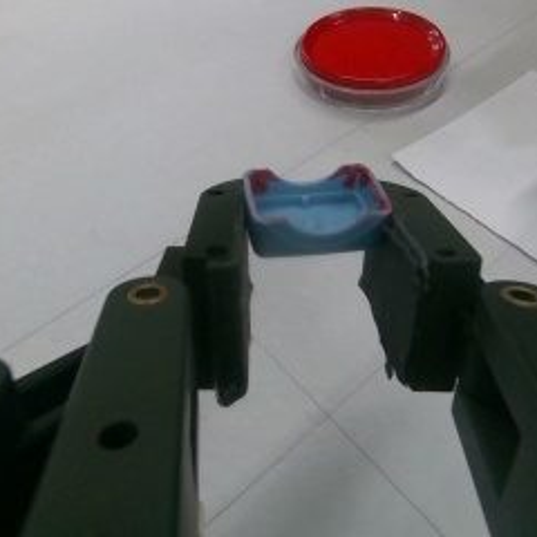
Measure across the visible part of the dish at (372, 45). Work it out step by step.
Real size ≈ 7.7 cm
Edge pixels: (296, 55), (448, 55)
Apparent size = 448 − 296 = 152 px
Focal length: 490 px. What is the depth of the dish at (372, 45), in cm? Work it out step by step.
Distance from the camera = focal length × real size / apparent size = 490 × 7.7 / 152 = 24.8 cm
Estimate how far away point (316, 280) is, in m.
0.182
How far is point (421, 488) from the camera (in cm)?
13.7
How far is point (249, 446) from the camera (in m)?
0.147
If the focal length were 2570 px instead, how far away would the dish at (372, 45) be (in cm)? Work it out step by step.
Distance from the camera = focal length × real size / apparent size = 2570 × 7.7 / 152 = 130.2 cm
